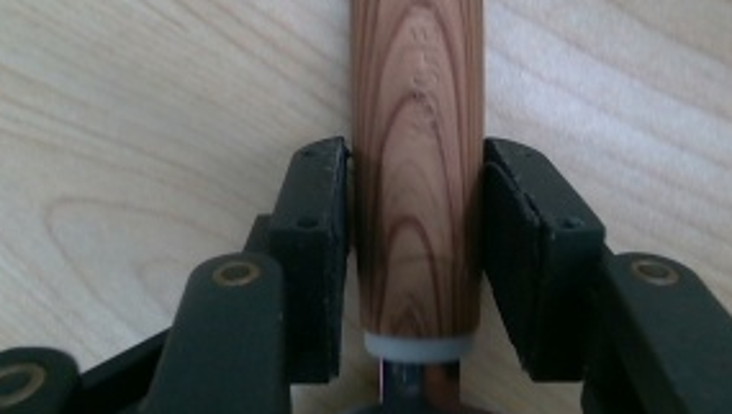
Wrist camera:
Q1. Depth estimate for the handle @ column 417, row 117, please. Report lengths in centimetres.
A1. Maybe 8.5 centimetres.

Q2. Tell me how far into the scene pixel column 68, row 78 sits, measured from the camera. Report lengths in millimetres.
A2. 108 millimetres, roughly.

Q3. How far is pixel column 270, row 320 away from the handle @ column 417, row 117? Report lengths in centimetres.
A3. Close to 3.9 centimetres.

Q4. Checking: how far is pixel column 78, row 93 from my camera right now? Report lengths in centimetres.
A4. The depth is 10.8 centimetres.

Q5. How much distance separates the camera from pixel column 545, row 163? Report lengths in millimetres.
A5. Roughly 85 millimetres from the viewpoint.

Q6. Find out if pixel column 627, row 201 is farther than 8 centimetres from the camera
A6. yes

